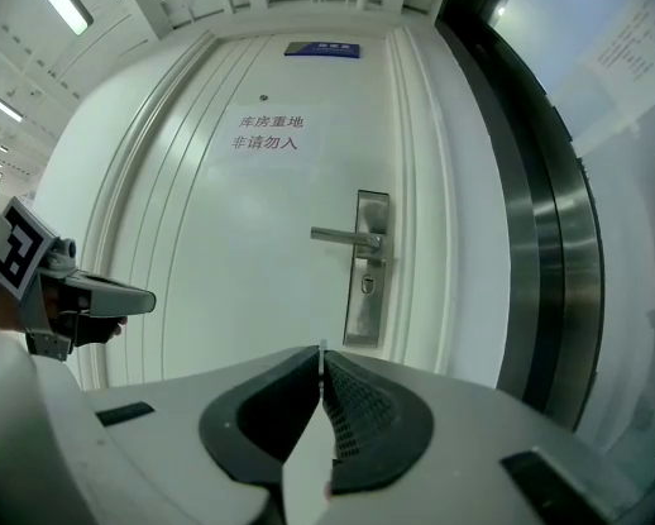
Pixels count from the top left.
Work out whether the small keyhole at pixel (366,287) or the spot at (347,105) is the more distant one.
the spot at (347,105)

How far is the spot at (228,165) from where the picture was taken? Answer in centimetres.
roughly 43.1 centimetres

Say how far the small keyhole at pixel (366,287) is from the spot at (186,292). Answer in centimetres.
roughly 41.0 centimetres

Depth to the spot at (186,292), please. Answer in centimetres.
roughly 38.7 centimetres

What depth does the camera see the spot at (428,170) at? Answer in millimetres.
roughly 384 millimetres

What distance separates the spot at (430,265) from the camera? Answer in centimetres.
roughly 35.5 centimetres

